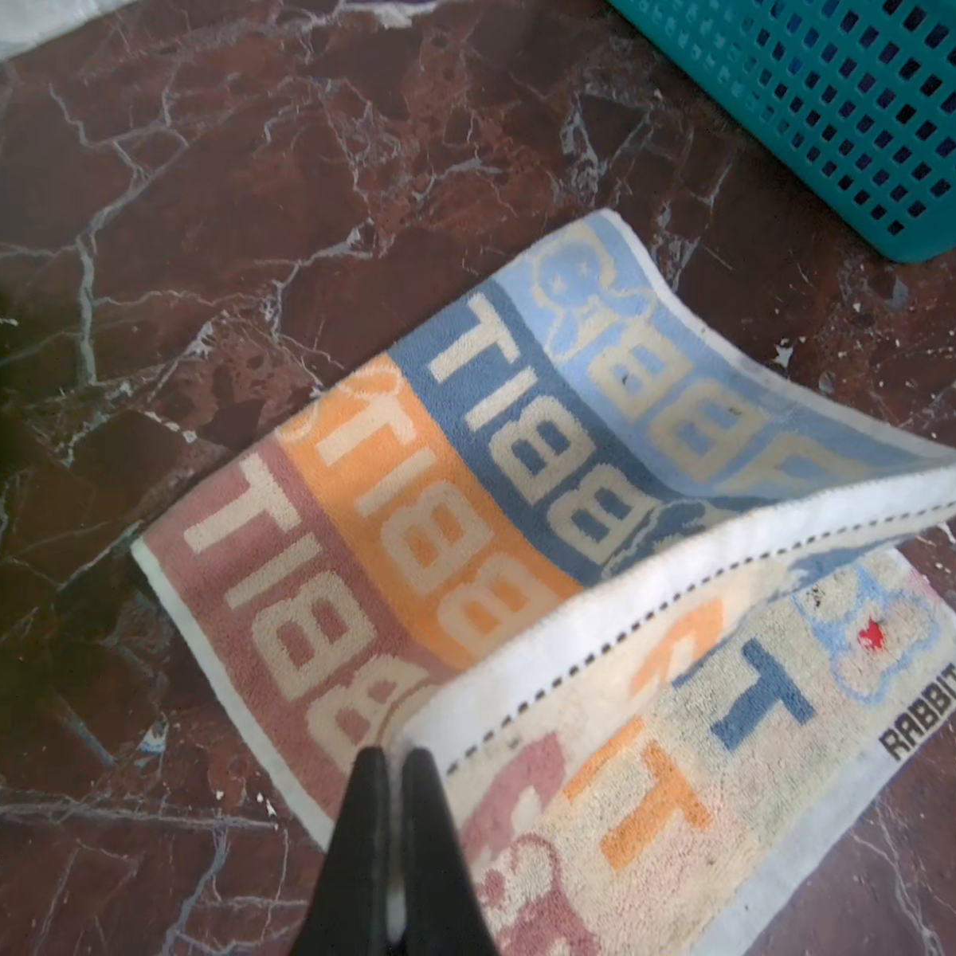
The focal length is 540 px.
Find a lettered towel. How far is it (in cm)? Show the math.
Position in the image: (481, 555)
Edges: (260, 441), (915, 746)
Apparent size = sqrt((915 - 260)^2 + (746 - 441)^2) = 723 px
Real size ≈ 29.8 cm
Depth = focal length * real size / apparent size = 540 * 29.8 / 723 = 22.3 cm
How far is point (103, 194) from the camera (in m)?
0.29
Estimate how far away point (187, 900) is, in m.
0.20
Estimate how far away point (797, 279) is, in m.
0.28
